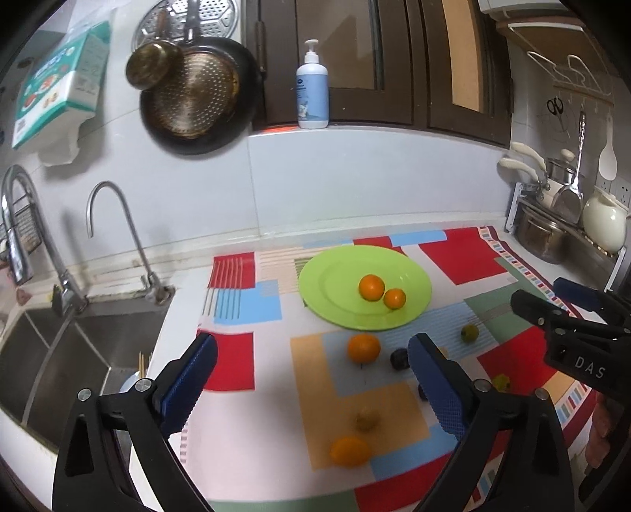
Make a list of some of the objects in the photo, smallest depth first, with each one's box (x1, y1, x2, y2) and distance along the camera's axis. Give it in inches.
- orange fruit: [330, 437, 372, 467], 6.6 in
- green fruit: [492, 374, 511, 392], 7.7 in
- brown round fruit: [355, 406, 381, 432], 7.8 in
- orange fruit: [347, 333, 381, 364], 10.3 in
- green fruit: [461, 324, 479, 343], 10.7 in
- black frying pan: [140, 0, 263, 155], 11.2 in
- orange fruit: [383, 288, 407, 310], 13.0 in
- orange fruit: [358, 274, 385, 302], 13.8 in
- chrome faucet: [86, 181, 174, 305], 15.4 in
- green plate: [299, 245, 431, 330], 15.9 in

